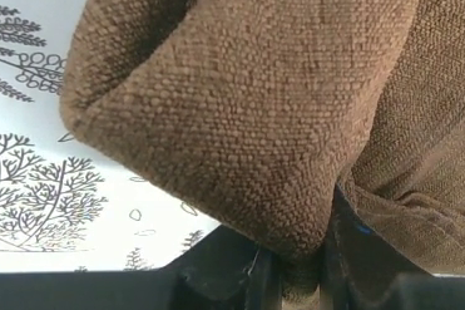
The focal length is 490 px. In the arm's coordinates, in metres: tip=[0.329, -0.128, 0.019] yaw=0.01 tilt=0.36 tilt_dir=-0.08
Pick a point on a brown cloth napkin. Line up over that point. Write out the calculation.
Brown cloth napkin: pixel (441, 19)
Going straight down, the gripper lands at: (296, 175)
Gap right in the image ≈ 0.034 m
Gap up in the image ≈ 0.056 m
Image right, in the arm's axes = (cos(yaw), sin(yaw)) = (cos(0.01), sin(0.01)) = (1.000, 0.010)
Image up, in the arm's axes = (-sin(yaw), cos(yaw)) = (-0.010, 1.000)
Move = gap right * image right + gap up * image up = 0.034 * (1.000, 0.010) + 0.056 * (-0.010, 1.000) = (0.033, 0.056) m
Goal = tip + move = (0.329, -0.128) + (0.033, 0.056) = (0.362, -0.072) m
Distance to move = sqrt(0.033^2 + 0.056^2) = 0.065 m
Lined up already (within 0.02 m)? 0.065 >= 0.02, so no
